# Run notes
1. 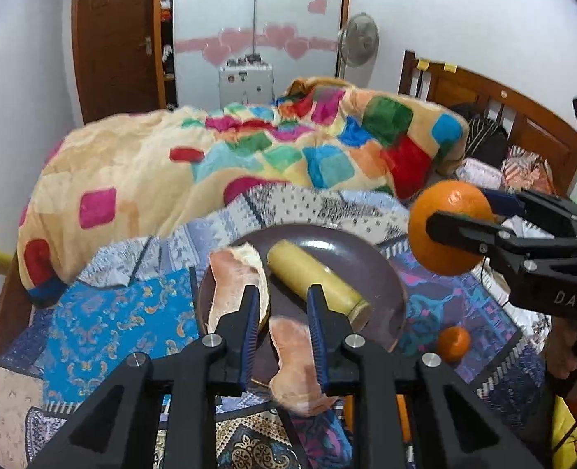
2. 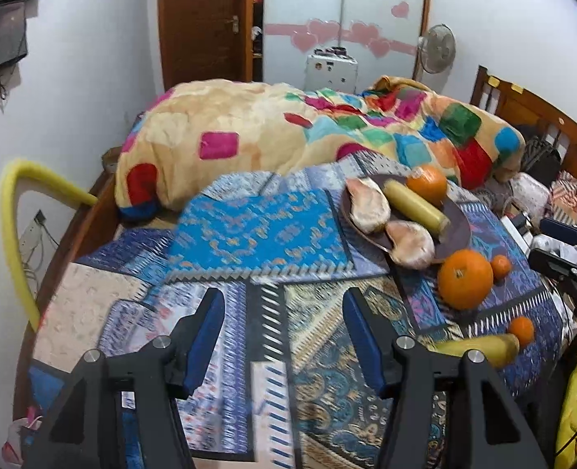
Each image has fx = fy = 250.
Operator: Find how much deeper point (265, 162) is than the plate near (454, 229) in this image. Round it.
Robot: approximately 0.23 meters
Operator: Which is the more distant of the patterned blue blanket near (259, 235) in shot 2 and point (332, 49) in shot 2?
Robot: point (332, 49) in shot 2
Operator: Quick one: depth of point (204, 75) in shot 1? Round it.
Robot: approximately 1.53 meters
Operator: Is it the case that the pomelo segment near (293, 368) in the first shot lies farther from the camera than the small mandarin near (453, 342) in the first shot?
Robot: no
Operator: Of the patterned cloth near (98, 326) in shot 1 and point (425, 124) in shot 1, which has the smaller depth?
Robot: the patterned cloth near (98, 326) in shot 1
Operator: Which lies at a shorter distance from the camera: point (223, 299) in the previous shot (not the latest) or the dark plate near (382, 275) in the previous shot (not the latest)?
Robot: point (223, 299) in the previous shot (not the latest)
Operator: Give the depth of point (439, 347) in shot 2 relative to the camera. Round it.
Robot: approximately 0.17 meters
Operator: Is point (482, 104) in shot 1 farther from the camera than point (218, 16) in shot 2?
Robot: no
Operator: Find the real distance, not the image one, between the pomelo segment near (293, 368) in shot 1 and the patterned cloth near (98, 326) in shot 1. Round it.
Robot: approximately 0.20 meters
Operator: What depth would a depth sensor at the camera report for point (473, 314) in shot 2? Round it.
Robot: approximately 0.21 meters
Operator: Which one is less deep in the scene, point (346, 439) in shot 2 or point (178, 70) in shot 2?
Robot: point (346, 439) in shot 2
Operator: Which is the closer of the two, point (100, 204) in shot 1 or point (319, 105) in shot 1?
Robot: point (100, 204) in shot 1
